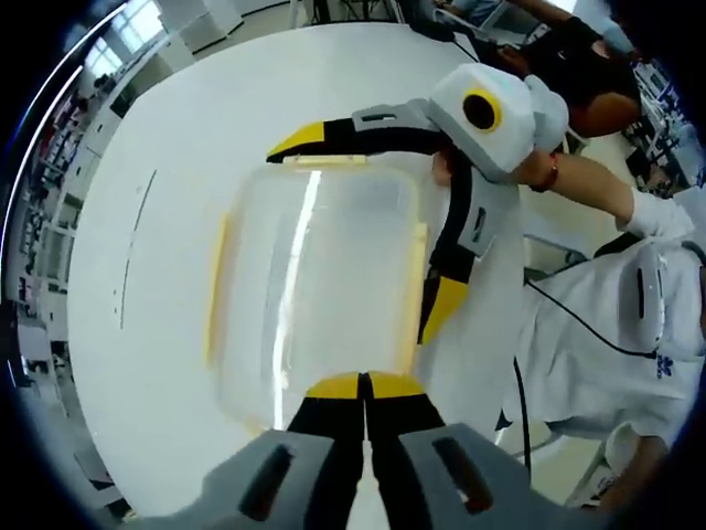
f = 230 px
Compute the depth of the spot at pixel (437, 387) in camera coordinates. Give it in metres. 0.187m.
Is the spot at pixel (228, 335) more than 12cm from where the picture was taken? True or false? True.
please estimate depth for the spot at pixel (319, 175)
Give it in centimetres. 23.6cm.
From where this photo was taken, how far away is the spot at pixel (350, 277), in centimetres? 21.3cm.
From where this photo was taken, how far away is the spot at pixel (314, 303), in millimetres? 211mm.
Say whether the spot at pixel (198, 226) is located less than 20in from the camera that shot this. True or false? True.
